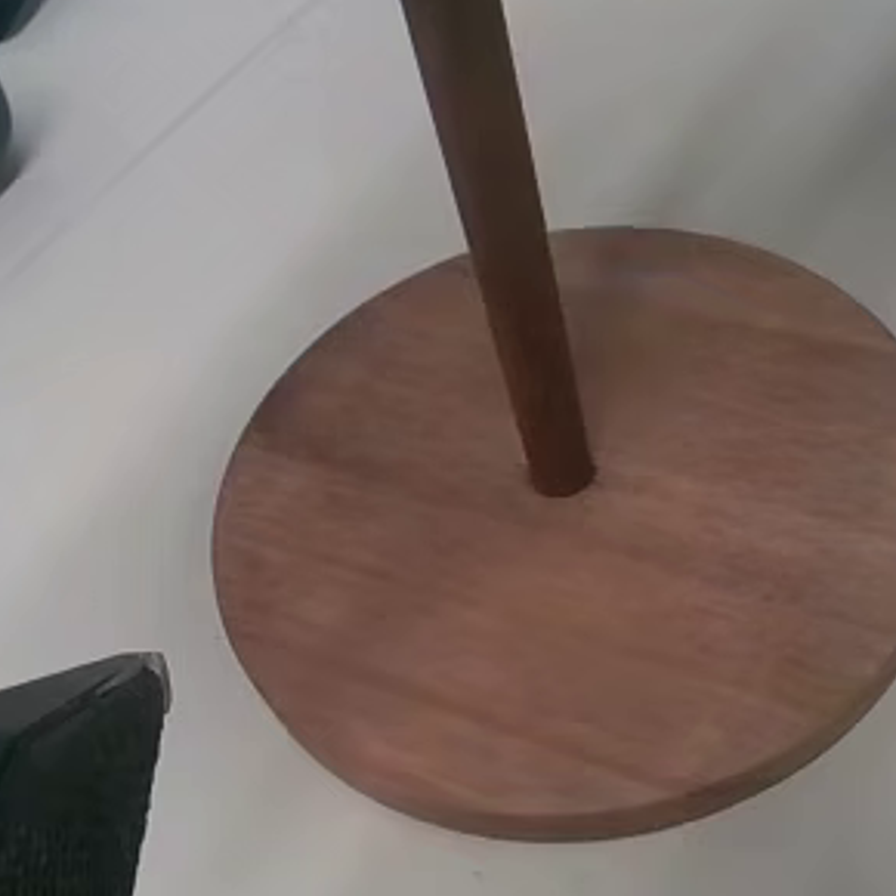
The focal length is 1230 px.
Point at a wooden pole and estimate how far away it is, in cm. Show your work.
Pixel: (477, 143)
Edge pixels: (445, 169), (529, 148)
Apparent size = √((529 − 445)² + (169 − 148)²) = 87 px
Real size ≈ 1.2 cm
Depth = focal length × real size / apparent size = 1230 × 1.2 / 87 = 17.0 cm
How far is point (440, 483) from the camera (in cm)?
23.3
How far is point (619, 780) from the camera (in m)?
0.19
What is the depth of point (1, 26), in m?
0.40
